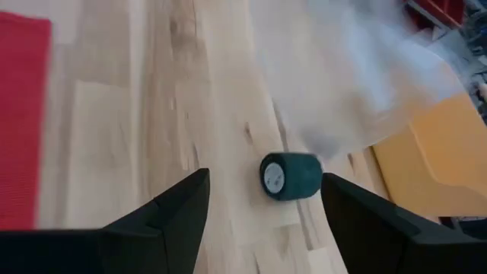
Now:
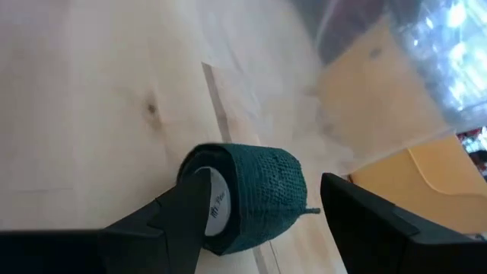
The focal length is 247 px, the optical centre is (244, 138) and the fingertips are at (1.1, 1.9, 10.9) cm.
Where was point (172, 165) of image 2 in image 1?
[257, 160]
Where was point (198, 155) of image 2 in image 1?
[270, 158]
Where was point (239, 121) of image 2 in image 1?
[292, 134]
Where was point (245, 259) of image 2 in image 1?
[291, 204]
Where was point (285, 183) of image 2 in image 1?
[312, 172]
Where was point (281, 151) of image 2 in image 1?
[311, 157]
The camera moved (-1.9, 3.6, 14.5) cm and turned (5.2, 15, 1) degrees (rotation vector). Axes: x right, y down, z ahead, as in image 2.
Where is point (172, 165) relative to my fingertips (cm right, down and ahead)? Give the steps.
In image 1: (257, 160)
Lens distortion: small
Corrected for the turn = (257, 160) rotated by (-5.2, -15, -1) degrees = (192, 184)
Disparity in x = 192 - 172 = 20 px
Pixels from centre = 192 - 244 = -52 px
Depth = (focal length · move right - pixels from centre · move ahead) / disparity = (247 · (-1.9) - (-52) · 14.5) / 20 = (-469.3 - (-754)) / 20 = 284.7 / 20 = 14.2 cm
Right of the camera = (x - centre x) · depth / focal length = (172 - 244) · 14.2 / 247 = -4.1 cm
Down from the camera = (y - centre y) · depth / focal length = (165 - 138) · 14.2 / 247 = 1.6 cm
Offset = (right, down, depth) - fingertips = (-4.1, 1.6, 14.2) - (1.1, 1.9, 10.9) = (-5.2, -0.3, 3.3) cm
Between the fingers? no
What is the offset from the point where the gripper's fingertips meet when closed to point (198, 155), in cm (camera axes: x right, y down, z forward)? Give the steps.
In image 1: (270, 158)
Lens distortion: small
Corrected for the turn = (270, 158) rotated by (-5.2, -15, -1) degrees = (205, 181)
Disparity in y = 181 - 155 = 26 px
Pixels from centre = 181 - 138 = 43 px
Depth = (focal length · move down - pixels from centre · move ahead) / disparity = (247 · 3.6 - 43 · 14.5) / 26 = (889.2 - 623.5) / 26 = 265.7 / 26 = 10.2 cm
Right of the camera = (x - centre x) · depth / focal length = (198 - 244) · 10.2 / 247 = -1.9 cm
Down from the camera = (y - centre y) · depth / focal length = (155 - 138) · 10.2 / 247 = 0.7 cm
Offset = (right, down, depth) - fingertips = (-1.9, 0.7, 10.2) - (1.1, 1.9, 10.9) = (-3.0, -1.2, -0.7) cm
Between the fingers? maybe
